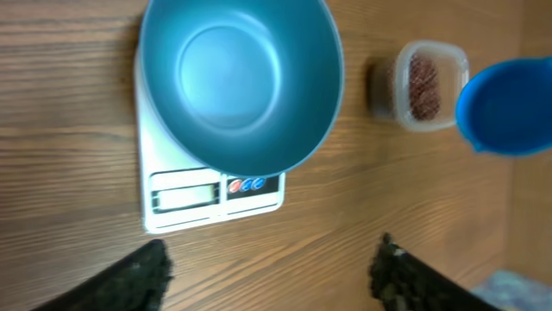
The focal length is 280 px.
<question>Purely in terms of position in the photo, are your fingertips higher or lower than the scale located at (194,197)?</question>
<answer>Lower.</answer>
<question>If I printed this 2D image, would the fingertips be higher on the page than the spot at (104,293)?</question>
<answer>Yes.</answer>
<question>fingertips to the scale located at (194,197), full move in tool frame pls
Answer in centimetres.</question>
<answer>left 8.2 / down 8.8 / forward 16.2</answer>
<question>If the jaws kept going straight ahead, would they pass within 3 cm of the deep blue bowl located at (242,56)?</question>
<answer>No.</answer>
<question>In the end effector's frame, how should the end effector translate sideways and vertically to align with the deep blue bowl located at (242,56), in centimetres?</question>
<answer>left 3.3 / up 3.9</answer>
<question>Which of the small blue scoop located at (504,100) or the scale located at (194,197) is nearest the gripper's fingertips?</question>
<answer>scale</answer>
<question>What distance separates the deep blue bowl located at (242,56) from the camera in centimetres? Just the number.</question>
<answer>27.1</answer>
